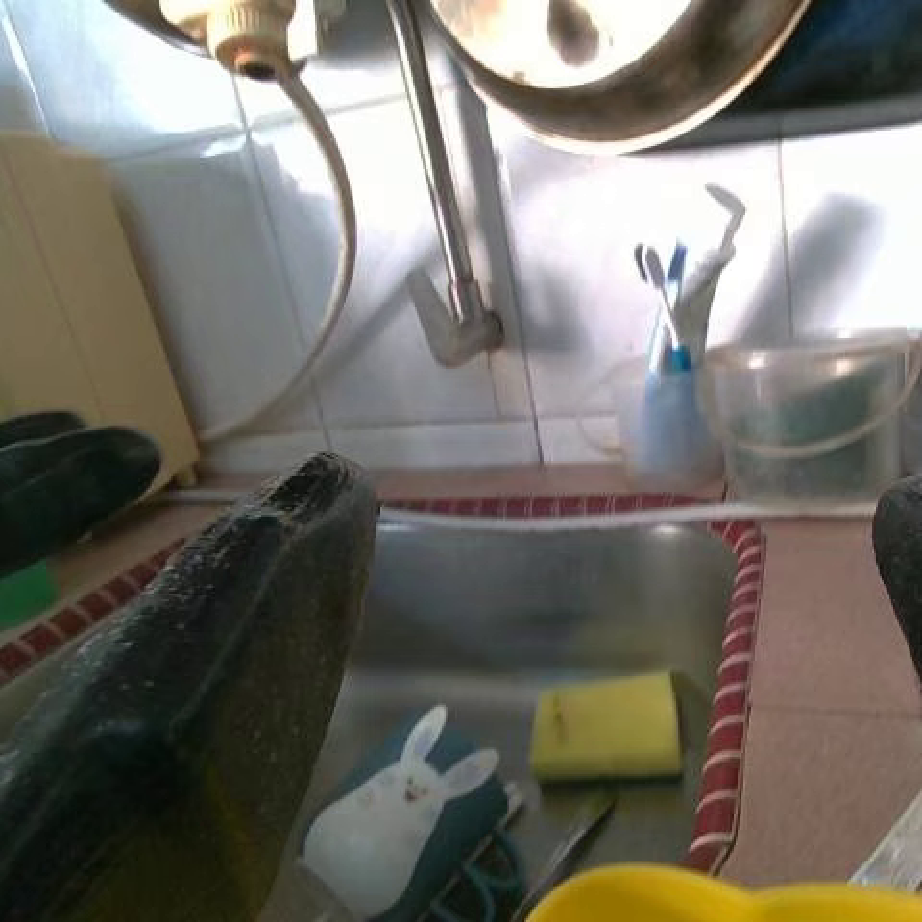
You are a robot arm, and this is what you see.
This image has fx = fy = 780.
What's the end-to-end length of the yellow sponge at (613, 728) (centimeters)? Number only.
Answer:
9.4
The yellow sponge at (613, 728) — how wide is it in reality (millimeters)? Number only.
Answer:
63
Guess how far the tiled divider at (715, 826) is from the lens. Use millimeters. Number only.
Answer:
250
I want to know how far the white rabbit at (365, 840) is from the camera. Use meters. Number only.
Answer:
0.387
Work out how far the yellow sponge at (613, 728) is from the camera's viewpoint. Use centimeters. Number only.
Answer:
48.6
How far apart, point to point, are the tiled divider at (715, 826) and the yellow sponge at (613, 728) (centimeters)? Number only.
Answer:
24.2
